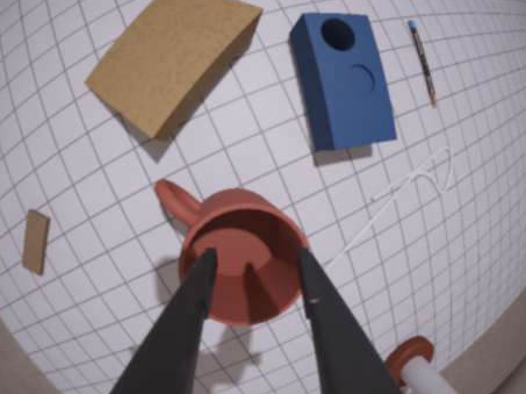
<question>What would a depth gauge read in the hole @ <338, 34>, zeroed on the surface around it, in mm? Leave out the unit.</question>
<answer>38</answer>
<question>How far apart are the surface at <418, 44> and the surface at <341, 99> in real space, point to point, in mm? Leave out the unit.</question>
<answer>159</answer>
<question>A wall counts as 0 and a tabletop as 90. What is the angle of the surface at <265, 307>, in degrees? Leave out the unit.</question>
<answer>0</answer>
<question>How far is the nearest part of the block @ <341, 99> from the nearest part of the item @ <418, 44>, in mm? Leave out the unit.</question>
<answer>91</answer>
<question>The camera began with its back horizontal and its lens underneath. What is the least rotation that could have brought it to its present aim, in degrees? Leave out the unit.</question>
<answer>13</answer>
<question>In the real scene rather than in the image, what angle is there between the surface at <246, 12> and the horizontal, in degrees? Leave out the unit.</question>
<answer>27</answer>
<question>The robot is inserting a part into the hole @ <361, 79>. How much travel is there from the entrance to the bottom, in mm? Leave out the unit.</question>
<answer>3</answer>
